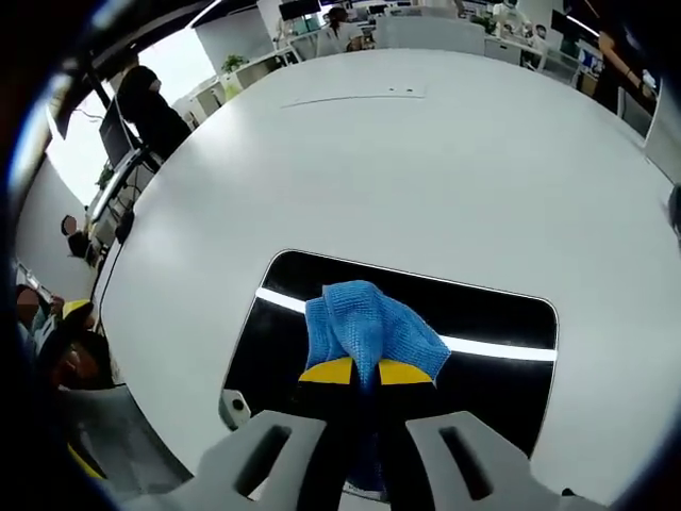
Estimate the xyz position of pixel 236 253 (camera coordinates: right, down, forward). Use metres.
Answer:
(-0.118, -0.005, 0.206)

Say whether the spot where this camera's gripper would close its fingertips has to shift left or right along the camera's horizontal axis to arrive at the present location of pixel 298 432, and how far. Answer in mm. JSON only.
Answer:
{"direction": "left", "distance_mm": 28}

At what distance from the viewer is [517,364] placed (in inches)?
4.28

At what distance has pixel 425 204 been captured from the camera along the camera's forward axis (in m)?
0.189

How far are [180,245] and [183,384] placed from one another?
0.597 ft

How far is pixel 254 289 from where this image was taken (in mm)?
182

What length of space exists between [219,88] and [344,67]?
430.7 cm

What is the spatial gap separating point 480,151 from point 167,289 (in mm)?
417

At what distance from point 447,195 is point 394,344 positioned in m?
0.147

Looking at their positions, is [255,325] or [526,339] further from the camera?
[255,325]

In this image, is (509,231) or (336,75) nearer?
(509,231)

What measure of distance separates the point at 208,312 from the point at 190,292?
0.140 feet

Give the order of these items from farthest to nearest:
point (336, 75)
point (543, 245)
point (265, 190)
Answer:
point (336, 75) > point (265, 190) > point (543, 245)

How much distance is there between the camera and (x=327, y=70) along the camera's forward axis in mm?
499

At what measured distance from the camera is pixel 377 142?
246 millimetres

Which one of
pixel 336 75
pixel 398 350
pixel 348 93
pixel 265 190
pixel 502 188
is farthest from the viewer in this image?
pixel 336 75

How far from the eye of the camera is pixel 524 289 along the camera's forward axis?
13.5 cm

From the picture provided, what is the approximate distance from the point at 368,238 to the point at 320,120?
0.246m

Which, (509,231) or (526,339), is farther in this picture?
(509,231)

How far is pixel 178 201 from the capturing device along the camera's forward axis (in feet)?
0.980

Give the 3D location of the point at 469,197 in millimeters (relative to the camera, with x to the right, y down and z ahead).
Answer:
(109, -58, 184)

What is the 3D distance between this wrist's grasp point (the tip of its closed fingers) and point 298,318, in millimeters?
61

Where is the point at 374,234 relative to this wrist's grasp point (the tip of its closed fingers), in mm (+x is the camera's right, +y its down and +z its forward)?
(6, -76, 56)

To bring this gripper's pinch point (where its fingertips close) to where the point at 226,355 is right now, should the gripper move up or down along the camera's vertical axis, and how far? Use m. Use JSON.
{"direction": "down", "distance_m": 0.027}

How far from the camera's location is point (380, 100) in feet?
1.018

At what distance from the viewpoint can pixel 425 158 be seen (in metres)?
0.219

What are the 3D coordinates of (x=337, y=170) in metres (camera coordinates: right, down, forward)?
(-0.017, -0.097, 0.232)
